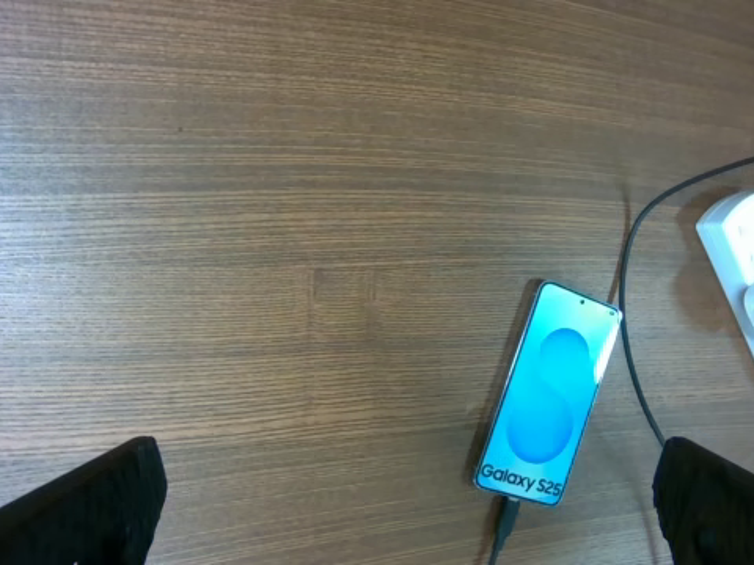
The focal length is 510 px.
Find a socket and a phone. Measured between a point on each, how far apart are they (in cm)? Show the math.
Socket: pixel (745, 234), depth: about 37.4 cm
Phone: pixel (569, 331), depth: about 35.0 cm
Offset across the image: about 15.5 cm
Depth offset = 37.4 - 35.0 = 2.4 cm
Distance = sqrt(offset across the image^2 + depth offset^2) = sqrt(15.5^2 + 2.4^2) = 15.7 cm
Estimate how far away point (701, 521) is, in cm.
8.2
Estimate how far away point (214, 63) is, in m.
0.28
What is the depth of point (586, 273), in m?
0.36
